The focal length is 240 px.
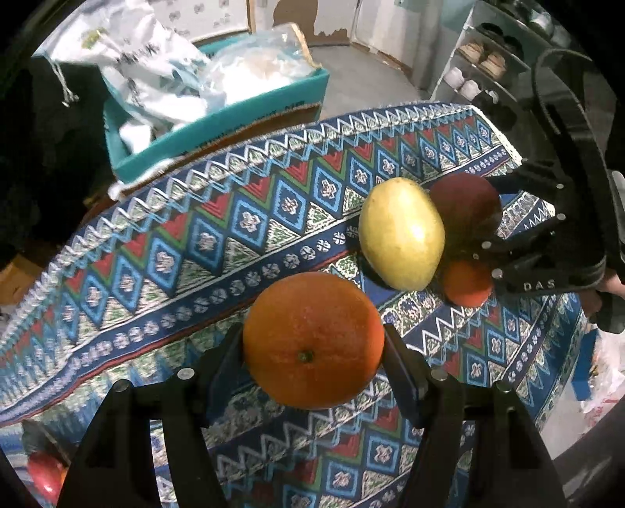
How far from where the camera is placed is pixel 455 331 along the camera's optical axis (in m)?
0.17

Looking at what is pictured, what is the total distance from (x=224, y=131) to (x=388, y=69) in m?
1.37

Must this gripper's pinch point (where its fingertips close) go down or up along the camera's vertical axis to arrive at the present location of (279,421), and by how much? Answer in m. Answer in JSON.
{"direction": "down", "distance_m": 0.072}

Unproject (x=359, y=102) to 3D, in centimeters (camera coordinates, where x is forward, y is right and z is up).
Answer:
(83.7, 20.8, 68.3)

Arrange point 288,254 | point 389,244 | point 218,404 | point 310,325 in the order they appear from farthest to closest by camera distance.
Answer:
point 288,254 → point 389,244 → point 310,325 → point 218,404

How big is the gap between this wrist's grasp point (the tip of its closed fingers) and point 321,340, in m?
0.04

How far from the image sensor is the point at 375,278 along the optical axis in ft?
0.60

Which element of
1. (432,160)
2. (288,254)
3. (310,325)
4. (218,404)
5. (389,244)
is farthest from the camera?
(432,160)

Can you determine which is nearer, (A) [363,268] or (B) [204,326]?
(B) [204,326]

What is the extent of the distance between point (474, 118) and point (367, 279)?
31.7 cm

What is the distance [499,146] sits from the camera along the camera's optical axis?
0.25m

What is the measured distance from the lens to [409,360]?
82mm

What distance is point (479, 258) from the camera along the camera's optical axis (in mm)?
130

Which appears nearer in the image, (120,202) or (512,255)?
(512,255)

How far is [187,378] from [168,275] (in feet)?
0.37

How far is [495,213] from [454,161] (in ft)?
0.41

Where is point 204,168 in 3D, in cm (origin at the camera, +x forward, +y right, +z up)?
(17.2, -8.7, 7.8)

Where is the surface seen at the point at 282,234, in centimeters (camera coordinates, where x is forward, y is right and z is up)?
(18.2, -2.2, 2.2)

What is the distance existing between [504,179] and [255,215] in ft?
0.73

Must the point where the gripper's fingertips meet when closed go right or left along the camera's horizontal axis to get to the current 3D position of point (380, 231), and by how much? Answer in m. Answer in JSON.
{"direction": "right", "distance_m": 0.044}

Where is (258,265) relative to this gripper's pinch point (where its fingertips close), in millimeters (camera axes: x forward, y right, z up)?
(42, -38, 34)

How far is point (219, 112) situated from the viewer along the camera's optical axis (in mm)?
244

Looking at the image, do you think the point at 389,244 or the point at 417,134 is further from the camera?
the point at 417,134

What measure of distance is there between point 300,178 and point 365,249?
0.264 feet

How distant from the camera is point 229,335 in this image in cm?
9.6

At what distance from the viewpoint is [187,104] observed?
0.27 m

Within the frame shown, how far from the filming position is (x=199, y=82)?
0.831 feet
